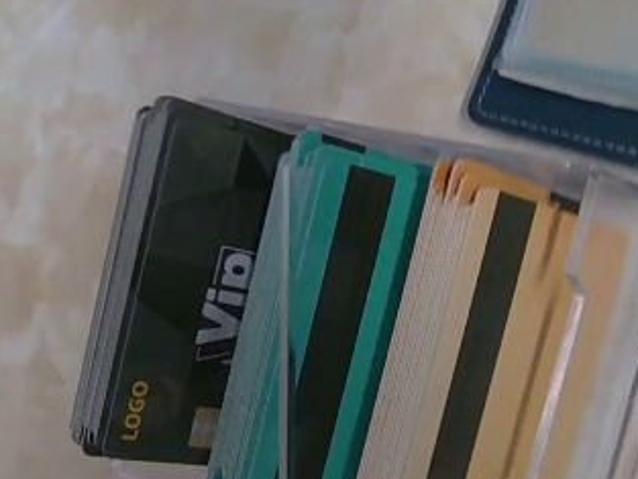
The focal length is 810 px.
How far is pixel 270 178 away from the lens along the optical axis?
203 millimetres

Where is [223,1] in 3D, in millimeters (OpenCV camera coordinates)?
(-34, -84, 289)

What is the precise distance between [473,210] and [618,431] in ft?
0.249

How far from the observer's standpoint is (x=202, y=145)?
0.196m

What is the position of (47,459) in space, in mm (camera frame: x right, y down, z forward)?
(-108, 87, 307)

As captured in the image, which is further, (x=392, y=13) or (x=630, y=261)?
(x=392, y=13)

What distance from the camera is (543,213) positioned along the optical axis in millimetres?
186

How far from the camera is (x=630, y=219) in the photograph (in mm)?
210

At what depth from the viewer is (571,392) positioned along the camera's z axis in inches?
7.74

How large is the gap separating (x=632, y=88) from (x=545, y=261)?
5.6cm

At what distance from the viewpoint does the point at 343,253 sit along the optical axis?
0.189 m

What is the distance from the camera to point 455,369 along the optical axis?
0.179 meters

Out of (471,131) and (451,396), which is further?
(471,131)

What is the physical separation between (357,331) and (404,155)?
4.3cm

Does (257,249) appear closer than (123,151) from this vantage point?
Yes

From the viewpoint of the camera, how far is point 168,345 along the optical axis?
197 mm

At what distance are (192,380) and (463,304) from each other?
2.79 inches

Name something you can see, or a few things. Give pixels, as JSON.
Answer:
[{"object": "clear box", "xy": [596, 422]}]
